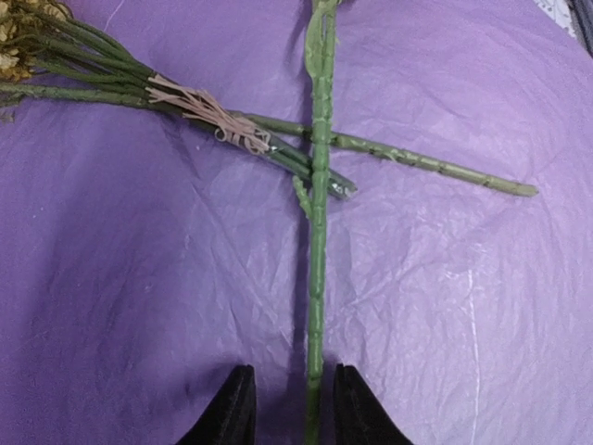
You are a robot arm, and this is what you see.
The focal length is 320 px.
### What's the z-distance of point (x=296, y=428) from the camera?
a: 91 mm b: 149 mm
a: 91 mm

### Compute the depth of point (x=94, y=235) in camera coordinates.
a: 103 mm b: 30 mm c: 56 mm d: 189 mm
a: 103 mm

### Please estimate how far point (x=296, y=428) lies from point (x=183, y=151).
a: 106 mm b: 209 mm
a: 106 mm

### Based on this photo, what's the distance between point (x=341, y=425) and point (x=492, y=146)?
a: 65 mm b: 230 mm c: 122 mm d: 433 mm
c: 122 mm

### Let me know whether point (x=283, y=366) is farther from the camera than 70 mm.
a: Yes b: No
a: Yes

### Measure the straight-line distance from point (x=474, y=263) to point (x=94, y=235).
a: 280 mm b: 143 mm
b: 143 mm

